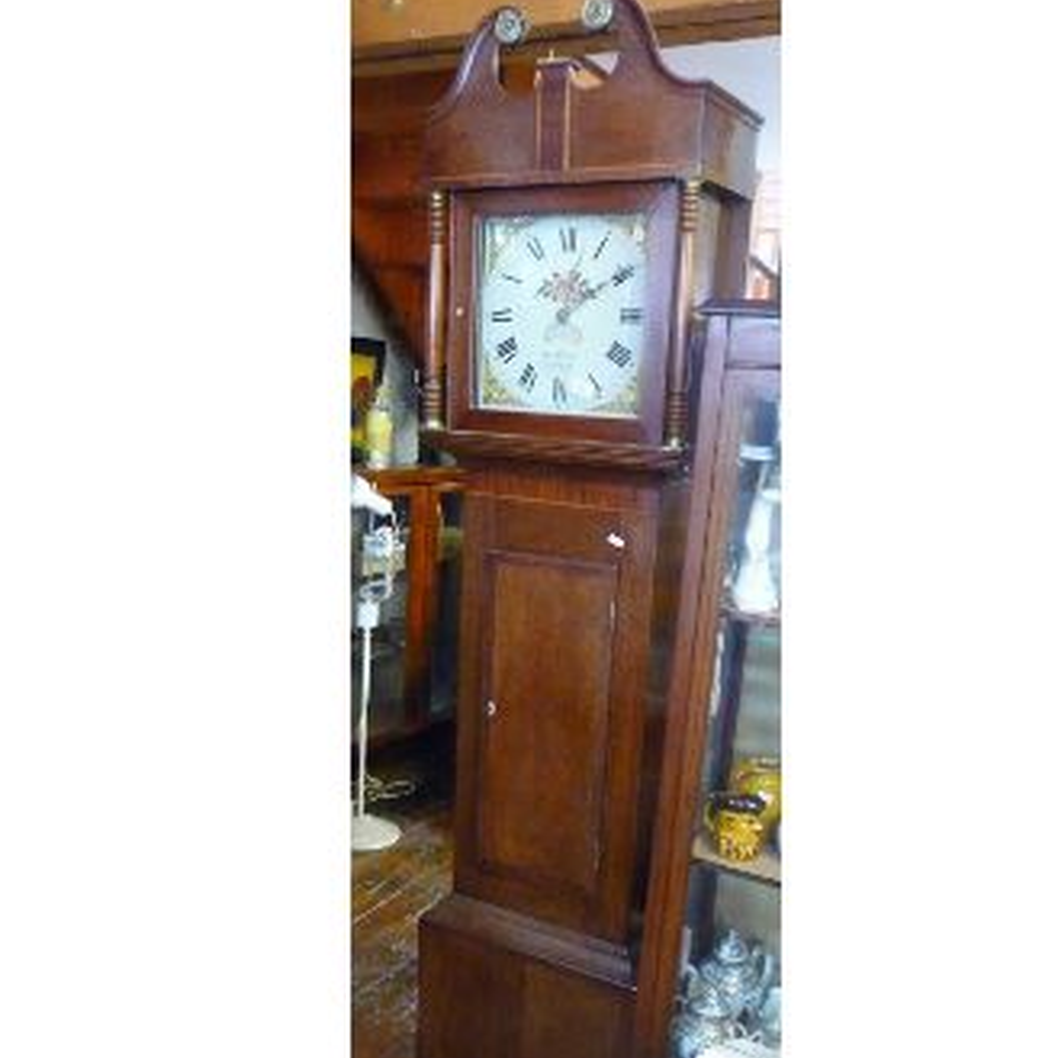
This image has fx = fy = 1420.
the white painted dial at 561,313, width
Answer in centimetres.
31.7 cm.
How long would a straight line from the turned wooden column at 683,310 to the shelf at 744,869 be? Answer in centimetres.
88.2 cm.
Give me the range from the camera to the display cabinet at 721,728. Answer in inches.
93.2 in.
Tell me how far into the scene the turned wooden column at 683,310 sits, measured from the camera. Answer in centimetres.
212.1 cm.
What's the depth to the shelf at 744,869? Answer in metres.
2.258 m.
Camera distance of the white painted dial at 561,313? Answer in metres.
2.254 m.
